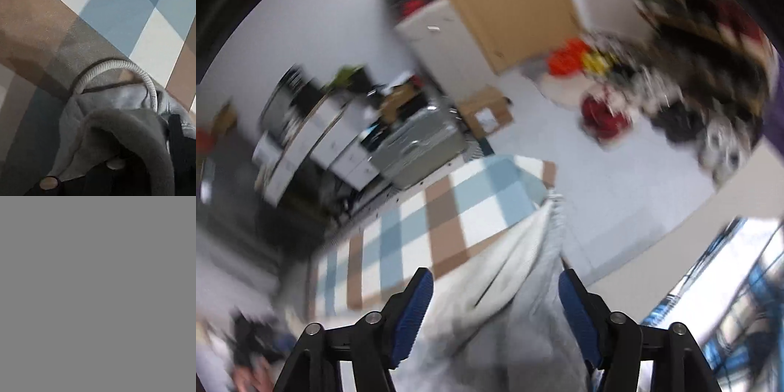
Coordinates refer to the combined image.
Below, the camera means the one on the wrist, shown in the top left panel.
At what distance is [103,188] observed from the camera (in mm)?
76

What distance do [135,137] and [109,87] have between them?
0.12m

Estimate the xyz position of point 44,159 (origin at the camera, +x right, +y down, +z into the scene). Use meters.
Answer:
(-0.049, 0.053, 0.184)

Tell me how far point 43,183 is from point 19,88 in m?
0.10

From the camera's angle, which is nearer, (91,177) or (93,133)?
(91,177)

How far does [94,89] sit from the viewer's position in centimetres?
20.0

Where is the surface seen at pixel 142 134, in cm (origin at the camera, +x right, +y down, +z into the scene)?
(1.8, 1.5, 8.9)

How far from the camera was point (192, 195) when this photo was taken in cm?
7.1

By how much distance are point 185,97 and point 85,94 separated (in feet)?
0.52

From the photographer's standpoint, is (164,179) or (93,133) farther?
(93,133)

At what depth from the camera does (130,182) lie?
0.283 ft

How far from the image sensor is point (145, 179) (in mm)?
86

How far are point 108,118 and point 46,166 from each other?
113mm

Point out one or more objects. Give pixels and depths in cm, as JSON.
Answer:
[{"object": "grey hoodie", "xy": [123, 129], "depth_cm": 9.3}]

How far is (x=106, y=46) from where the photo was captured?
0.20 meters

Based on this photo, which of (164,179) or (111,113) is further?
(111,113)

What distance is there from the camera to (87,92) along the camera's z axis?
0.19m

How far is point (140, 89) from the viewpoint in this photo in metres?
0.22
